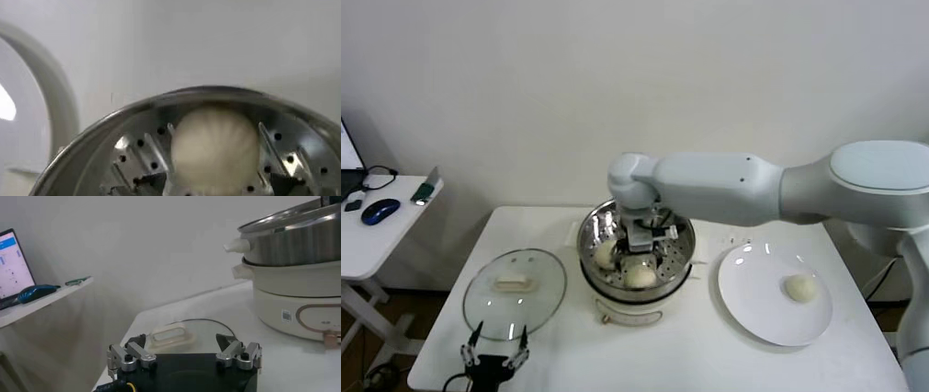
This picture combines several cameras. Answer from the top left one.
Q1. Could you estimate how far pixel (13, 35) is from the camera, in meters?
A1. The camera is 0.43 m from pixel (13, 35).

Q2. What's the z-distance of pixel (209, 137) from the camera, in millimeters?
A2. Maybe 204 mm.

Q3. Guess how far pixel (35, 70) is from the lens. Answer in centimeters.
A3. Roughly 43 cm.

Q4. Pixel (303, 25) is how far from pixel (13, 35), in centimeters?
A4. I'd say 42 cm.

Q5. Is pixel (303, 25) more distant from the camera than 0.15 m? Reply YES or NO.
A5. YES.

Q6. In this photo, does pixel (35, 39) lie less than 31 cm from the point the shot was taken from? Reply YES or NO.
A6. NO.

